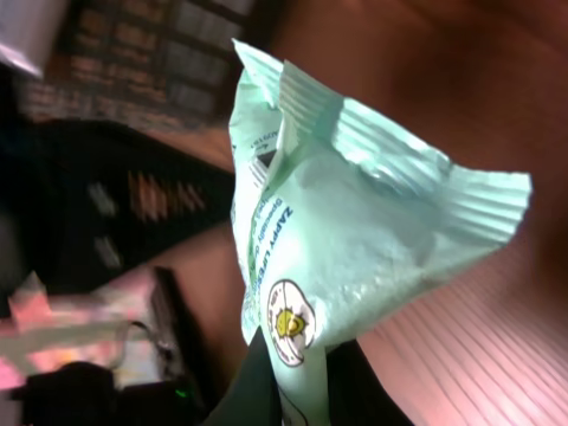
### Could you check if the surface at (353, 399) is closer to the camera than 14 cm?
Yep

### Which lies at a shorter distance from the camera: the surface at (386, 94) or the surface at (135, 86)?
The surface at (386, 94)

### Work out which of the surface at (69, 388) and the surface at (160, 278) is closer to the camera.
The surface at (69, 388)

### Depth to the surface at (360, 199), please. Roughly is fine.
7 cm

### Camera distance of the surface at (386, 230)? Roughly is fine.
7 cm

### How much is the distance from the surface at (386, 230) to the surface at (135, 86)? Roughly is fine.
35 cm

